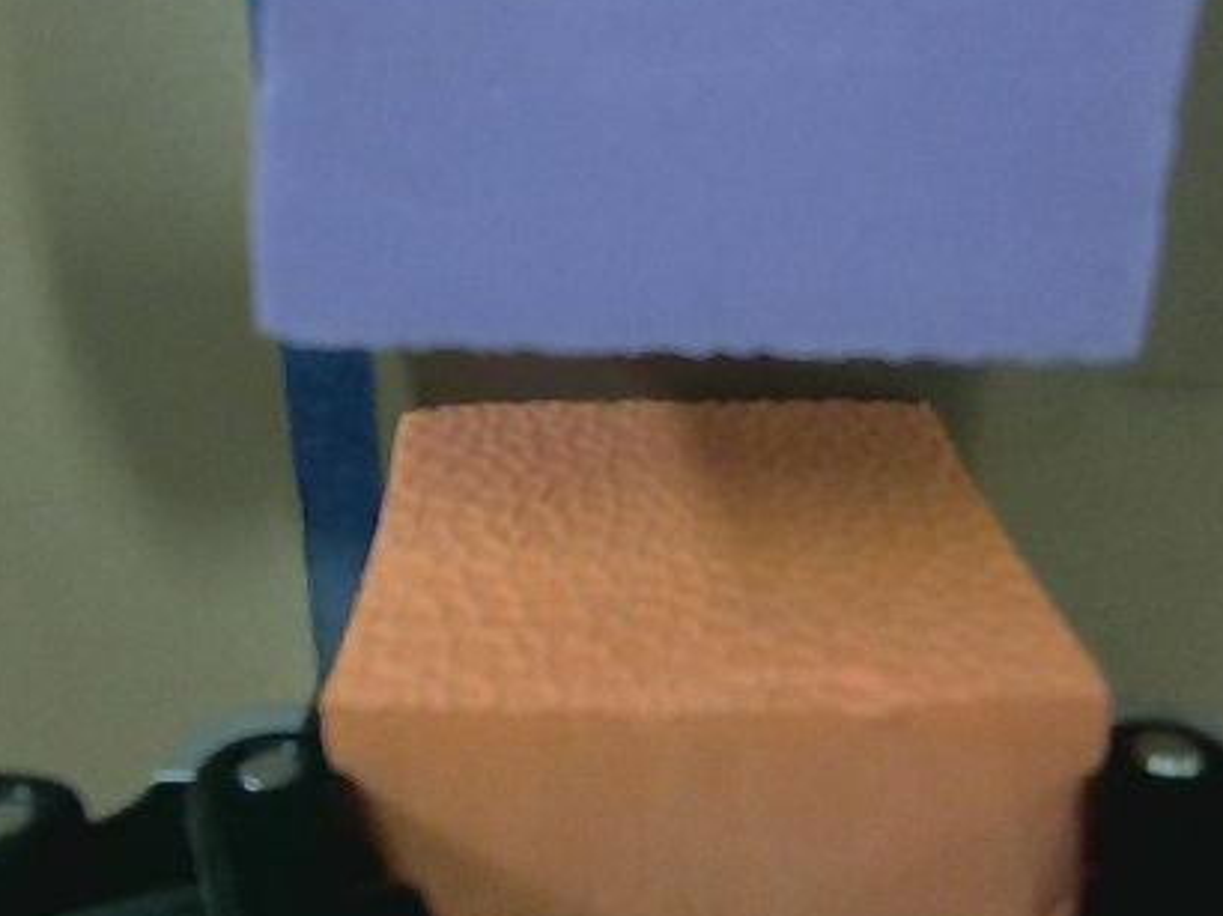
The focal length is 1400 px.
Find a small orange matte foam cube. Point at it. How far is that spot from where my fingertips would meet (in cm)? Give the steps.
Where the fingertips would meet: pixel (679, 627), depth ≈ 15.9 cm
Small orange matte foam cube: pixel (717, 717), depth ≈ 10.5 cm
Ahead = object depth - fingertip depth = 10.5 - 15.9 = -5.4 cm
Right of the fingertips ≈ -0.1 cm
Down from the fingertips ≈ -0.6 cm
Straight-line distance = sqrt(ahead^2 + right^2 + down^2) = sqrt((-5.4)^2 + (-0.1)^2 + (-0.6)^2) = 5.4 cm
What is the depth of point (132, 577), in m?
0.166
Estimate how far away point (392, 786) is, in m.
0.103
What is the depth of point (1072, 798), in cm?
10.3
